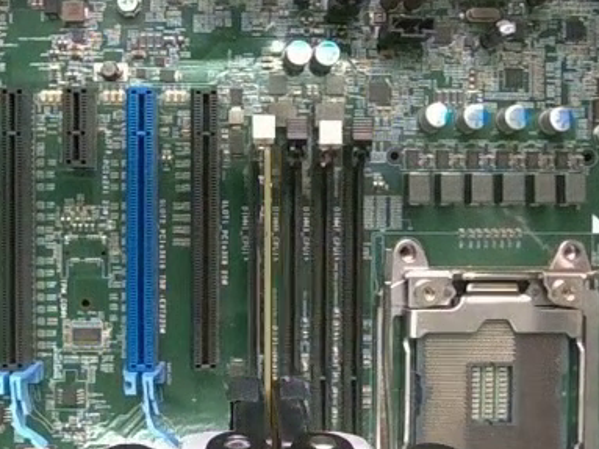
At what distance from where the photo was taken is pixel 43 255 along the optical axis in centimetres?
19.7

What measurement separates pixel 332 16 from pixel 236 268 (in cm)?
8.9

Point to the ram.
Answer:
(266, 279)

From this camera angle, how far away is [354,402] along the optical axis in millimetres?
209

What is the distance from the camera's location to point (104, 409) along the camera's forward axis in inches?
7.92

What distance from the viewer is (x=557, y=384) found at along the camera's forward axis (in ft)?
0.71

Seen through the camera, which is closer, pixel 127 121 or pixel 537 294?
pixel 127 121

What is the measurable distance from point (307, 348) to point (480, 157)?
8.6cm

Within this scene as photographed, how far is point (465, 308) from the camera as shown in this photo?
0.21 meters

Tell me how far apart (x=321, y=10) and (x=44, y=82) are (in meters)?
0.10

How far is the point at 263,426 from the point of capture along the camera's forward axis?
12.5cm

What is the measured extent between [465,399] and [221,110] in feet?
0.41

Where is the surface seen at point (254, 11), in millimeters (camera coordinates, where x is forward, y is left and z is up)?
(203, 15, 71)

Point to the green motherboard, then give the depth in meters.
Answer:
[55,60], 0.195 meters

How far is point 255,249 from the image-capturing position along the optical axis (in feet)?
0.67

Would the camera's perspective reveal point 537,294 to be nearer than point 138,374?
No

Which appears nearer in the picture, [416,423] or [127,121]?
[127,121]

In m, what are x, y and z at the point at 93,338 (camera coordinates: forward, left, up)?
(0.200, 0.069, -0.038)

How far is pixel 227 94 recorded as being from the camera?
0.20 metres
